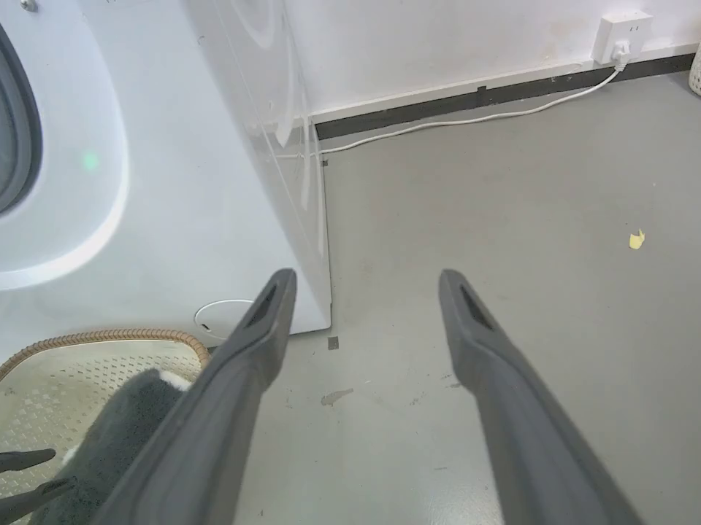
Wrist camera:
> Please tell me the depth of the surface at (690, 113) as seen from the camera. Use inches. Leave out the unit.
27.7
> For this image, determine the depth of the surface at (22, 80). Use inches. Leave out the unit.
9.7
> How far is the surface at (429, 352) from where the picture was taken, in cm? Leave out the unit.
50.7
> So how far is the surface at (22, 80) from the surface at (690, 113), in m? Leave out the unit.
1.068
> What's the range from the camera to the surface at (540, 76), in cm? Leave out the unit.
76.6
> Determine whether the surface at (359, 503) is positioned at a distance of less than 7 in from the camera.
no
